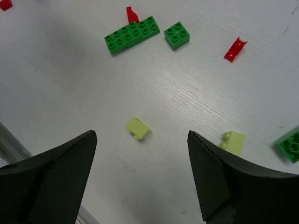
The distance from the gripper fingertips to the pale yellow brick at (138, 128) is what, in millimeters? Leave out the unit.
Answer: 131
